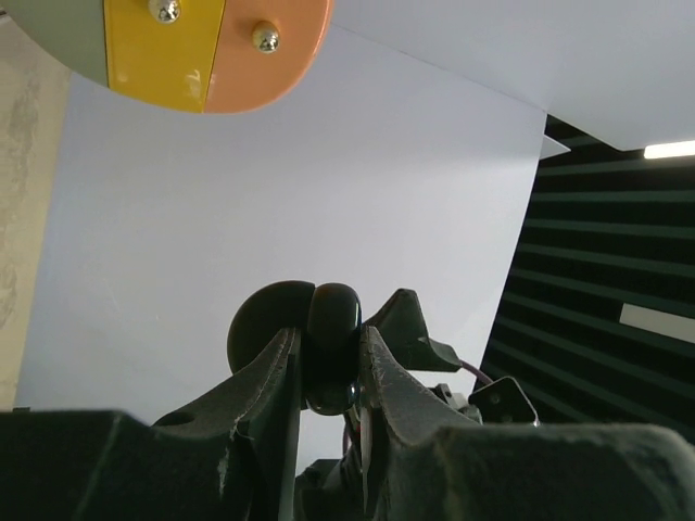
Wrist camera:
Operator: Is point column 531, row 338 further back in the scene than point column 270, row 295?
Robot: Yes
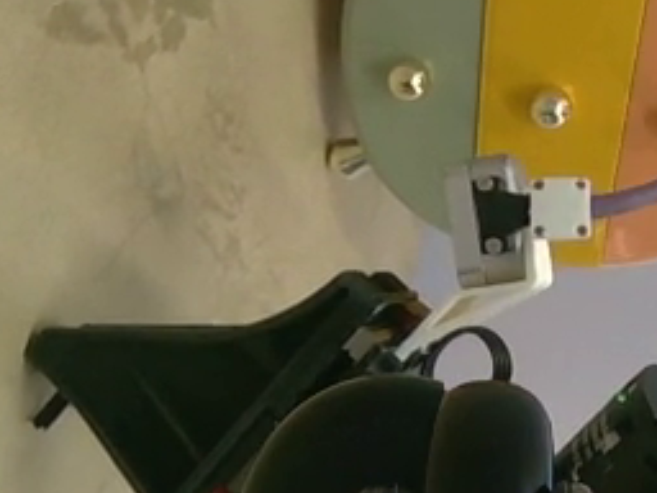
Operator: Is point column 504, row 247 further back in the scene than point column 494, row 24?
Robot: No
